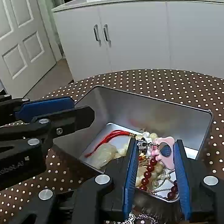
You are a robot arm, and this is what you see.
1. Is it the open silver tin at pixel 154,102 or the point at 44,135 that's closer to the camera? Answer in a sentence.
Between the point at 44,135 and the open silver tin at pixel 154,102, the nearer to the camera turns out to be the point at 44,135.
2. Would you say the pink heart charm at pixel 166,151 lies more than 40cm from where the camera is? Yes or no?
no
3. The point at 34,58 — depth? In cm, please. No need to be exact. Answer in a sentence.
Relative to the camera, the point at 34,58 sits at a depth of 193cm.
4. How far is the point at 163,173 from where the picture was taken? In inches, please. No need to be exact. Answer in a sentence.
In this image, the depth of the point at 163,173 is roughly 7in.
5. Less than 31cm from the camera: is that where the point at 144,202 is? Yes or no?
yes
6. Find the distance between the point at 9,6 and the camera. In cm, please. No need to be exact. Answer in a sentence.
The point at 9,6 sits 146cm from the camera.
